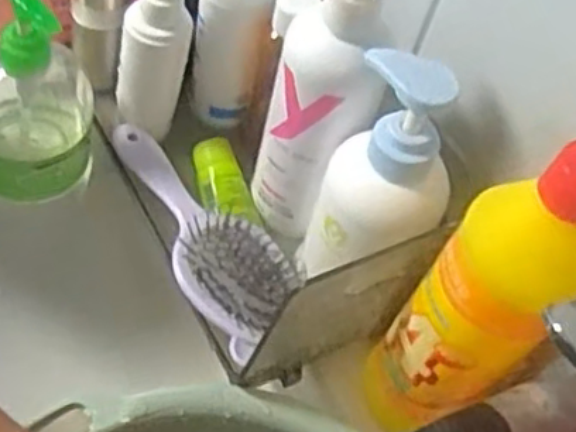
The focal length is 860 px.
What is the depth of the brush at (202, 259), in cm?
54.1
